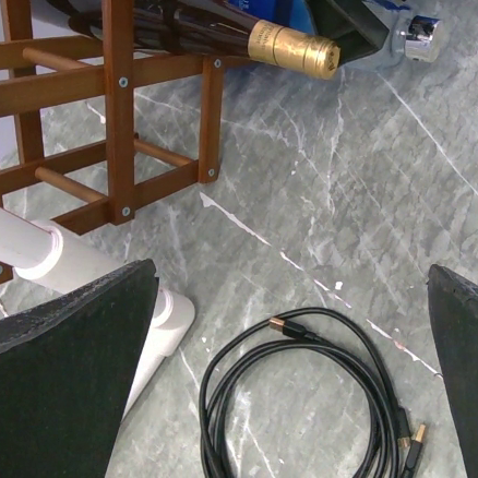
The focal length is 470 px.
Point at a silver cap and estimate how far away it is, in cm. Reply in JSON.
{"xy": [425, 42], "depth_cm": 38.5}
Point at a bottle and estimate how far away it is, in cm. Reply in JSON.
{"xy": [187, 24], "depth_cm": 36.2}
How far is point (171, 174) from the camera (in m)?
0.44
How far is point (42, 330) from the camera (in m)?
0.09
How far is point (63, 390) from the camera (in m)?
0.09
